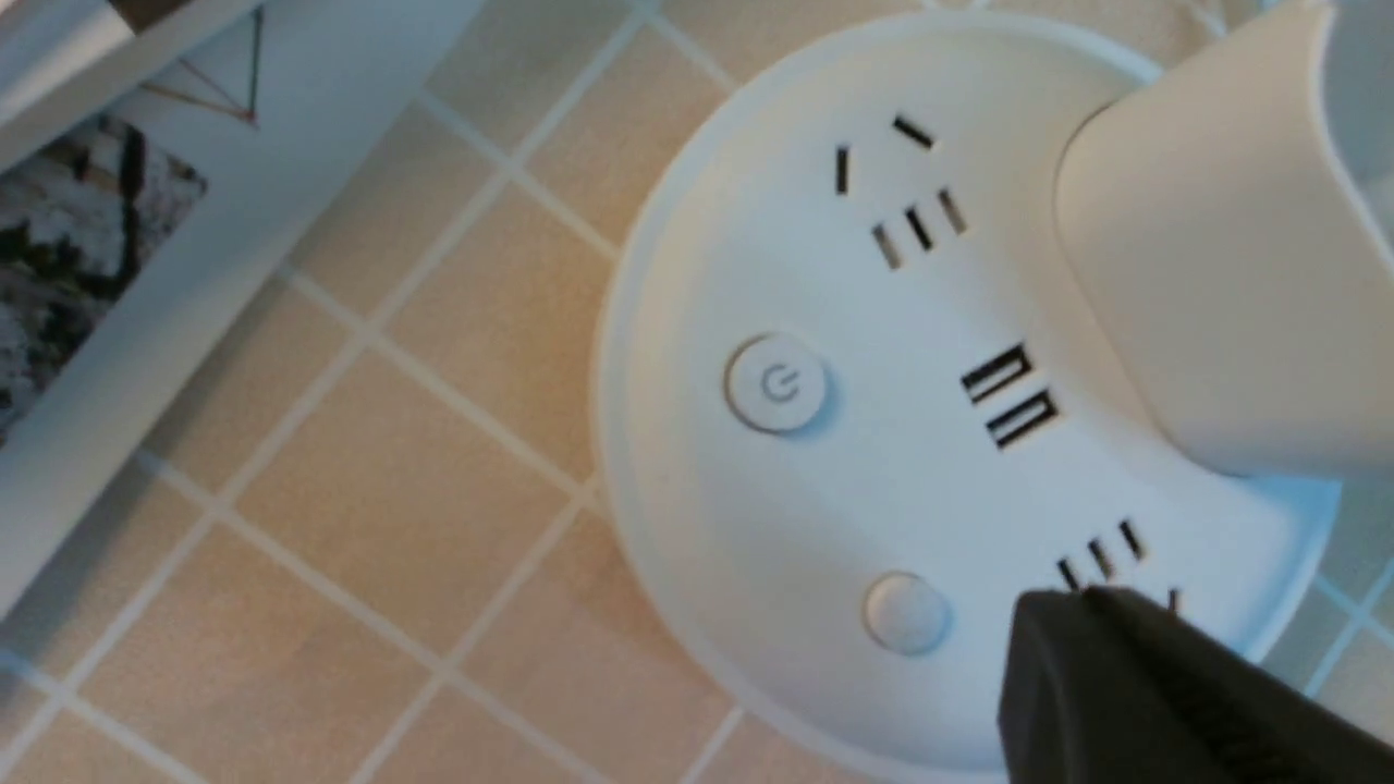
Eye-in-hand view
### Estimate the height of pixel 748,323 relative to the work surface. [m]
approximately 0.032m

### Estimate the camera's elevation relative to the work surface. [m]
approximately 0.180m

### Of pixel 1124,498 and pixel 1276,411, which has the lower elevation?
pixel 1124,498

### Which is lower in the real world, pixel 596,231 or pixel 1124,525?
pixel 596,231

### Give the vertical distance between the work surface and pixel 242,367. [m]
approximately 0.000m

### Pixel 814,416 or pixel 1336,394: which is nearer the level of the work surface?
pixel 814,416

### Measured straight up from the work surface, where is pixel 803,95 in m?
approximately 0.030m

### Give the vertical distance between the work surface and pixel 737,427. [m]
approximately 0.032m

